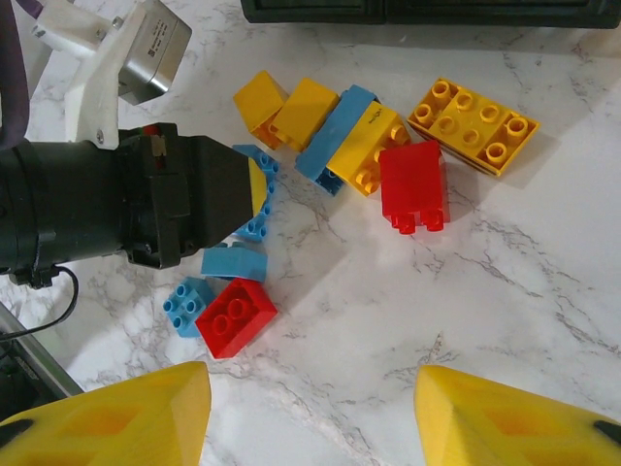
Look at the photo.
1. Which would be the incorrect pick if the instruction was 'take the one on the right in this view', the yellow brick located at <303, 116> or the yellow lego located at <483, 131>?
the yellow brick
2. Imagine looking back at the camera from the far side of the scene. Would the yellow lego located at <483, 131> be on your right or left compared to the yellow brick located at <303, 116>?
left
